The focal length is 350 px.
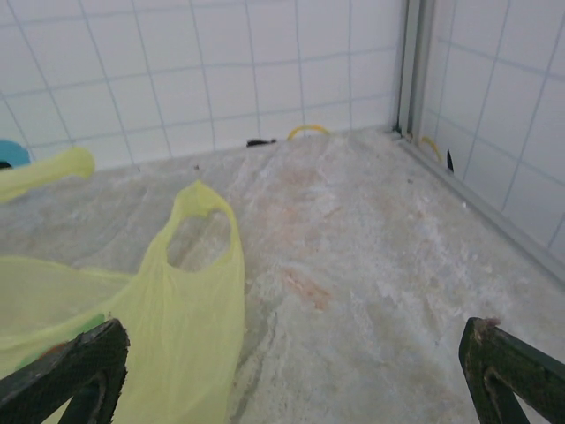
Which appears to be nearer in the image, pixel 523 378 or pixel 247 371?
pixel 523 378

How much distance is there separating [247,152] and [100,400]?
443mm

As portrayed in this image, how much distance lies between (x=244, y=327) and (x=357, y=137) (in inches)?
13.82

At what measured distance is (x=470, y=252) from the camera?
0.294 metres

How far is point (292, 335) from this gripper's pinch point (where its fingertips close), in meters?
0.156

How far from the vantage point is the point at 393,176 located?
41.0 centimetres

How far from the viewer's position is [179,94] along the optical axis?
1.660ft

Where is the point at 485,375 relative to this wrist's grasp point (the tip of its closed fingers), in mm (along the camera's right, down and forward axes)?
(46, 5, -12)

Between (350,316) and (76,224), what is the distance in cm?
32.0

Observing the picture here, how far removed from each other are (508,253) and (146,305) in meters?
0.294

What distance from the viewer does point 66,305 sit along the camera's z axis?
10.70 inches

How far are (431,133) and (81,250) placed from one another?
0.495 m

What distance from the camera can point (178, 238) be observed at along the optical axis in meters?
0.349

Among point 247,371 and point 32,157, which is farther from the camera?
point 32,157

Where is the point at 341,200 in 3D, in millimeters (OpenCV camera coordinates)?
(60, -13, 377)

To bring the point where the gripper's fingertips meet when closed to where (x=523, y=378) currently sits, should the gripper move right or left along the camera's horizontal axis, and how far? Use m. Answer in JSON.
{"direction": "right", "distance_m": 0.046}

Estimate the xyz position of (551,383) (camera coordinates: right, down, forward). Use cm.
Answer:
(4.9, 3.1, 6.3)

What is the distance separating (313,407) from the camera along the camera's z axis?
20.1 centimetres

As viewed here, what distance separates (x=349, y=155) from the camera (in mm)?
466

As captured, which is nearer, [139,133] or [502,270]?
[502,270]

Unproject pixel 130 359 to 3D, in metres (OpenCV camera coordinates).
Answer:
(-0.102, 0.096, 0.224)

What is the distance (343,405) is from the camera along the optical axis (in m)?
0.200

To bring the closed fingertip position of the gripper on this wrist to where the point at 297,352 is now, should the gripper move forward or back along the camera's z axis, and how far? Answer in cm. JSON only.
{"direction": "forward", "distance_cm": 13.6}

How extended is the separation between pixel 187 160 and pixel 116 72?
0.499 ft

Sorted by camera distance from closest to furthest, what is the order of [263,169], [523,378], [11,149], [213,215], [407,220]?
[523,378]
[407,220]
[213,215]
[263,169]
[11,149]

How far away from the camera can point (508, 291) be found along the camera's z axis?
0.257 meters

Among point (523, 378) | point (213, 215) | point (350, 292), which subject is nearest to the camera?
point (523, 378)
